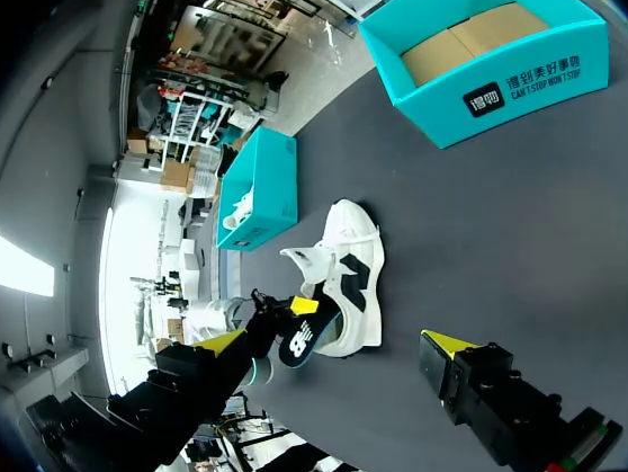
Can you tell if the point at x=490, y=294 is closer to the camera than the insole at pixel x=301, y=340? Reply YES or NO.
YES
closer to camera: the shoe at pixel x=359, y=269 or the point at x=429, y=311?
point at x=429, y=311
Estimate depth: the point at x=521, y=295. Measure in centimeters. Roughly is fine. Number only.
21
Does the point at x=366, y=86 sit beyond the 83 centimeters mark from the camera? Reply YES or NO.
NO
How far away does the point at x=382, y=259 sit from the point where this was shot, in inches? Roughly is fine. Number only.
16
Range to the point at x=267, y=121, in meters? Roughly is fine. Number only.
3.23
